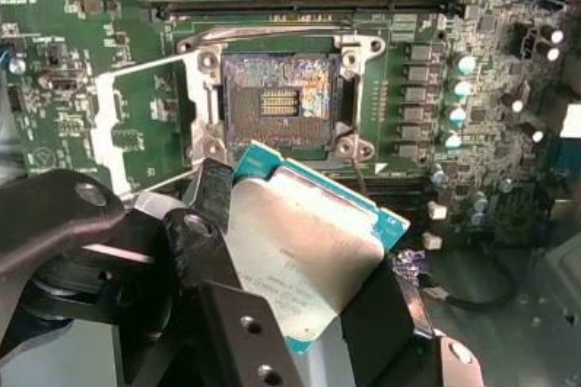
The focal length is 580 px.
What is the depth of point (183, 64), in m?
0.29
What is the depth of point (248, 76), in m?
0.29
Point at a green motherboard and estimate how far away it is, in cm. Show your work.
Position in the image: (389, 50)
Endpoints: (9, 81), (556, 81)
Size in pixels = 556 - 9 = 547 px
Actual size ~ 28.2 cm
Depth = focal length * actual size / size in pixels = 580 * 28.2 / 547 = 29.9 cm
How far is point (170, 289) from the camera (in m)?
0.11
